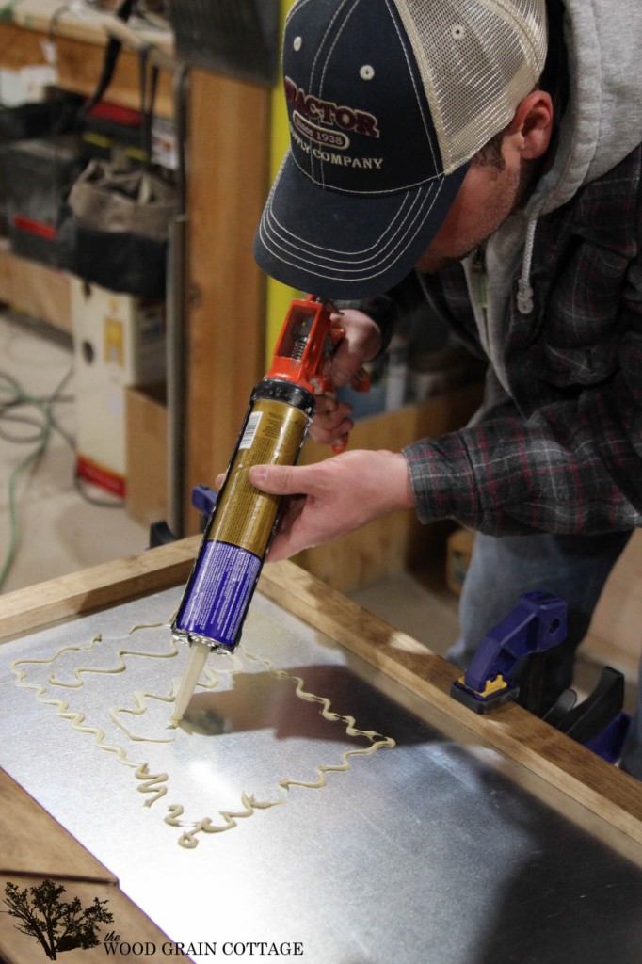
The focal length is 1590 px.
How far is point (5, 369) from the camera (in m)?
3.560
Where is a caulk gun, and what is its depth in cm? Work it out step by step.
Pixel: (244, 500)
Edge pixels: (171, 720), (322, 304)
Span in the image = sqrt((322 - 171)^2 + (720 - 304)^2) = 443 px
Real span ≈ 37.6 cm
Depth = focal length * real span / span in the image = 1590 * 37.6 / 443 = 135.0 cm
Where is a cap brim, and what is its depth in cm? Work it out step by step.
Pixel: (347, 233)
Edge pixels: (254, 245), (441, 222)
Span in the image = sqrt((441 - 254)^2 + (245 - 222)^2) = 188 px
Real span ≈ 15.6 cm
Depth = focal length * real span / span in the image = 1590 * 15.6 / 188 = 131.9 cm
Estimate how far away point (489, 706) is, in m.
1.405
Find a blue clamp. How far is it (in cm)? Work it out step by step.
Pixel: (509, 650)
Edge pixels: (465, 705), (556, 598)
Span in the image = sqrt((556 - 465)^2 + (705 - 598)^2) = 140 px
Real span ≈ 12.6 cm
Depth = focal length * real span / span in the image = 1590 * 12.6 / 140 = 143.1 cm
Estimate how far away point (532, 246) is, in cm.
140.0
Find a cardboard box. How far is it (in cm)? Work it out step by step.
Pixel: (110, 372)
Edge pixels: (101, 486), (118, 295)
Span in the image = sqrt((118 - 101)^2 + (486 - 295)^2) = 192 px
Real span ≈ 34.0 cm
Depth = focal length * real span / span in the image = 1590 * 34.0 / 192 = 281.6 cm
